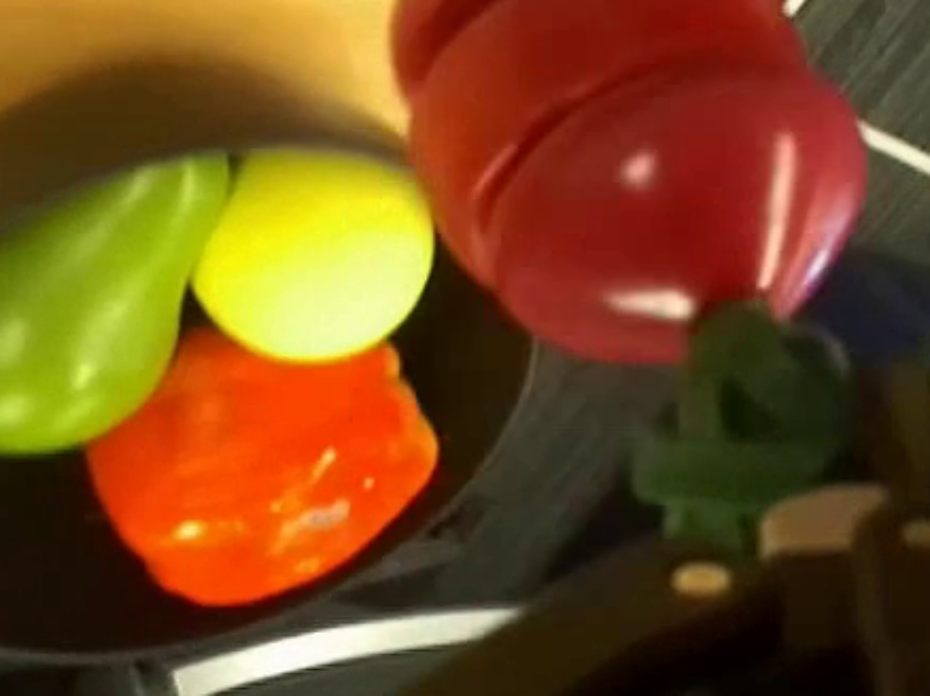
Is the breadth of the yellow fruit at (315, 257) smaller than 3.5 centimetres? no
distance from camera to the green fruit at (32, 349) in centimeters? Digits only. 33.9
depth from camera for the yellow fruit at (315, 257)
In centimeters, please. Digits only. 36.0
